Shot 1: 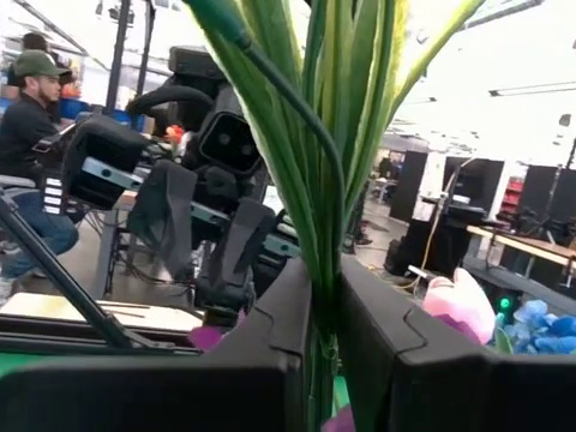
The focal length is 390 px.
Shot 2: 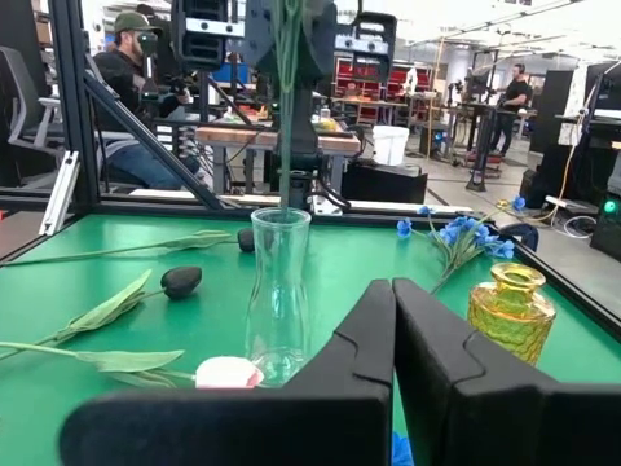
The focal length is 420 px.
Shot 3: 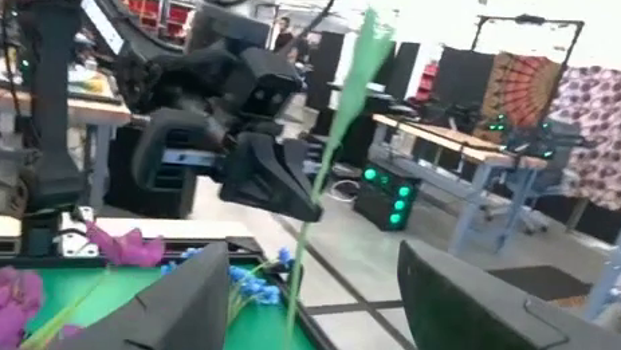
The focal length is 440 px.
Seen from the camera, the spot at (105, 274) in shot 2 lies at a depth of 53 centimetres.
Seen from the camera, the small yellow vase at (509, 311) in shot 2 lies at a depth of 34 centimetres.
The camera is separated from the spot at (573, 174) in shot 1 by 359 centimetres.
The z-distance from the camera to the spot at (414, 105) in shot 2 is 482 centimetres.
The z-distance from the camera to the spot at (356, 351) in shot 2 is 7 centimetres.
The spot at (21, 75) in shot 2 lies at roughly 322 centimetres from the camera.
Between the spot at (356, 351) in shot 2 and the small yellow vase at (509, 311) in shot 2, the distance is 32 centimetres.
